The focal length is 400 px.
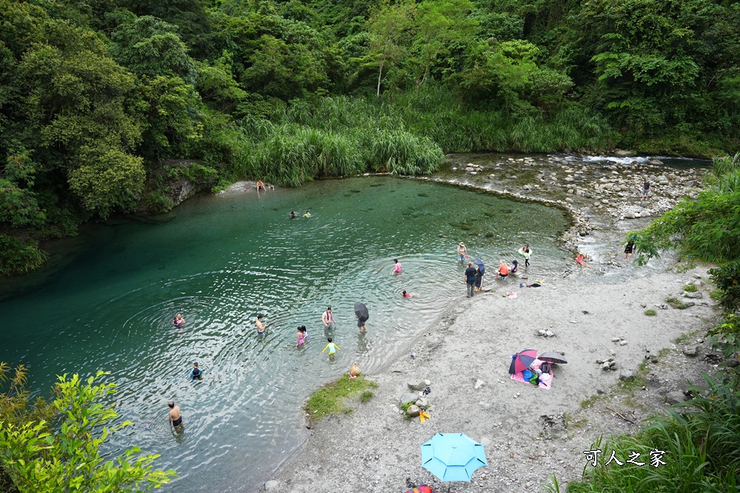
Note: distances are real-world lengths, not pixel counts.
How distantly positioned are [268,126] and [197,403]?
27.5 m

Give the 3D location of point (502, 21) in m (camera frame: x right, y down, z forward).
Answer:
(14.50, -24.55, 43.22)

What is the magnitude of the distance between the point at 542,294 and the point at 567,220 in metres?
9.75

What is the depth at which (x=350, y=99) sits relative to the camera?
41656 mm

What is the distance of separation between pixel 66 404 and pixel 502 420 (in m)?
8.82

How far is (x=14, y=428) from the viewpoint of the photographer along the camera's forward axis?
594 cm

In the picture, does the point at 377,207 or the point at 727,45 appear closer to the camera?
the point at 377,207

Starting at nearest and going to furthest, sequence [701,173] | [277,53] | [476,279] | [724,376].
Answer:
[724,376]
[476,279]
[701,173]
[277,53]

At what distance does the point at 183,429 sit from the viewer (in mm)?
10789

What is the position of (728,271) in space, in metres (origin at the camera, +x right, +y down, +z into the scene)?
(6.98, 0.49, 7.71)

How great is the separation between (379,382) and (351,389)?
0.88m

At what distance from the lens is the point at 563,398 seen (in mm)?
10141

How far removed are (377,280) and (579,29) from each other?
3761 cm

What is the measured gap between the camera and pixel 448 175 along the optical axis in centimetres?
3203

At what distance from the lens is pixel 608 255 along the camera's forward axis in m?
19.0

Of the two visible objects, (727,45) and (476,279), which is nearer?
(476,279)

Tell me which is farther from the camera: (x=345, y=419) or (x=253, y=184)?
(x=253, y=184)

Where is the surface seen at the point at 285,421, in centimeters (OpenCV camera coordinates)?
(-232, 481, 1086)

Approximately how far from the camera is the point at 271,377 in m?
12.5

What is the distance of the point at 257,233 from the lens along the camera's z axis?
23.3 meters

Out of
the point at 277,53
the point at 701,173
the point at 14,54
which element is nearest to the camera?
the point at 14,54

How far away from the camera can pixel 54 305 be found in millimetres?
16938

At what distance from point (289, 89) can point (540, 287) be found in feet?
105
